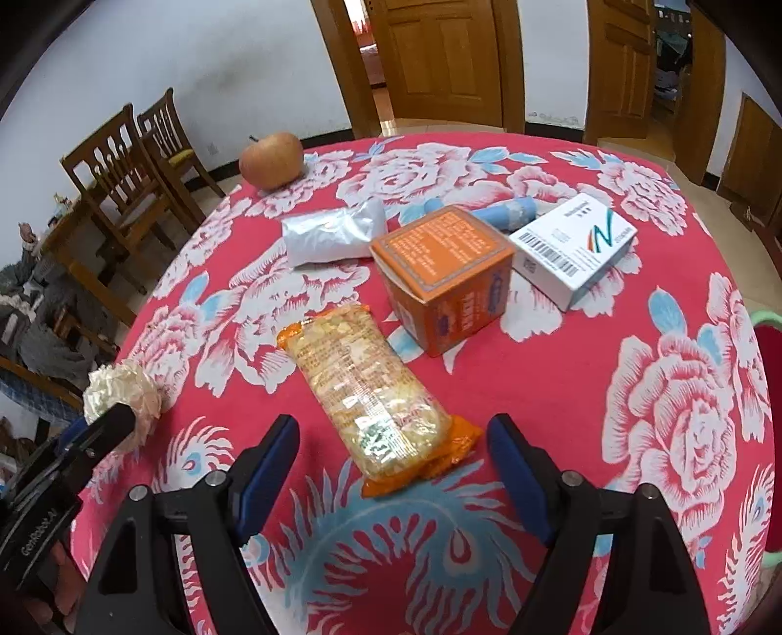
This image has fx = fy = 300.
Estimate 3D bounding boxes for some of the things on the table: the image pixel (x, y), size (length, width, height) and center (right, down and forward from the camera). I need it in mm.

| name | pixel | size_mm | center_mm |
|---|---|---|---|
| orange box | [446, 273] | [53, 44, 45] | [24, -15, 137] |

